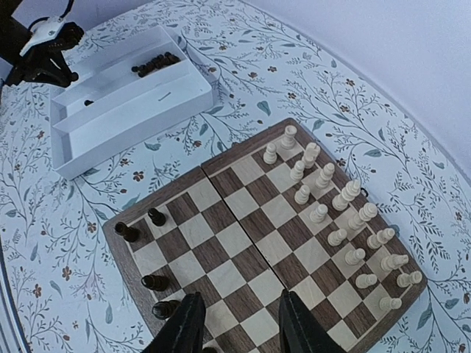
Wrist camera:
the board at (236, 242) distance (gripper tips) - 0.164m
the white tray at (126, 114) from gripper fingertips - 0.370m
the dark pawn at (157, 217) offset from the jaw tips along pointing direction - 0.149m
the dark pawn at (157, 217) left-right offset from the gripper axis - Left: 0.084m
